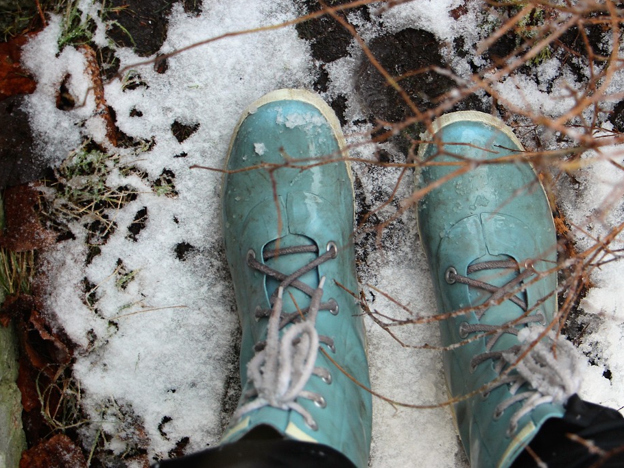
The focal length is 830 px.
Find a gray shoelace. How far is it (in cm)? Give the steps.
Location: (292, 344)
Endpoints: (280, 407), (301, 246)
Apparent size = √((301 - 280)² + (407 - 246)²) = 162 px
True size ≈ 10.6 cm
Distance = focal length × true size / apparent size = 830 × 10.6 / 162 = 54.3 cm
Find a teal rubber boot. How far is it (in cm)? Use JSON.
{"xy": [492, 287], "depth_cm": 62.1}
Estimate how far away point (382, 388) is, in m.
0.65
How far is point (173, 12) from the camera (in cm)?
63.1
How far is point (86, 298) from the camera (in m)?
0.63
